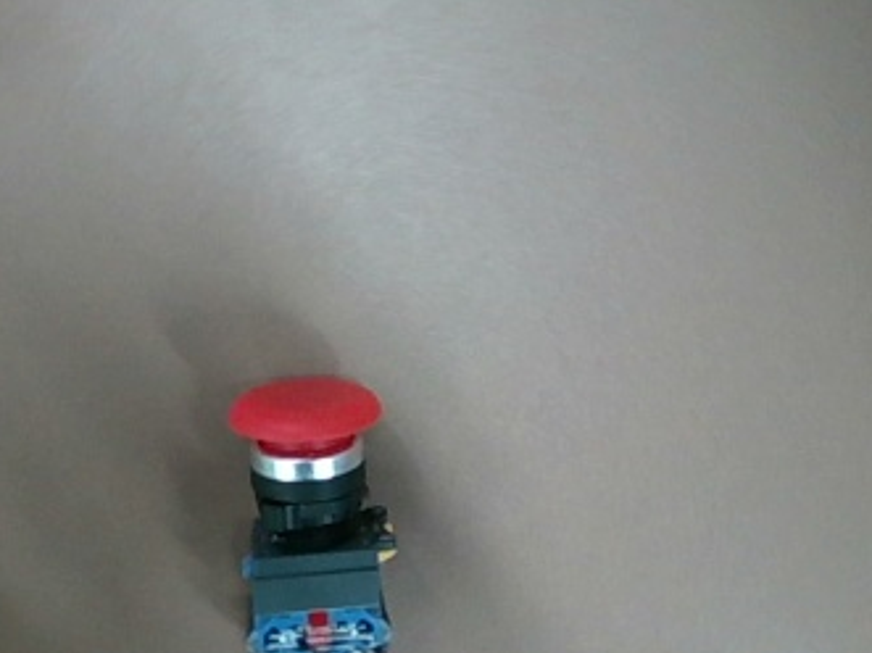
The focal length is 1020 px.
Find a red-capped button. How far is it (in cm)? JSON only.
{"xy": [317, 412], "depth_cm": 25.2}
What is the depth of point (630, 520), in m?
0.293
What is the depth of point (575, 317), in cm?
28.2
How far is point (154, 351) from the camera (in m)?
0.272
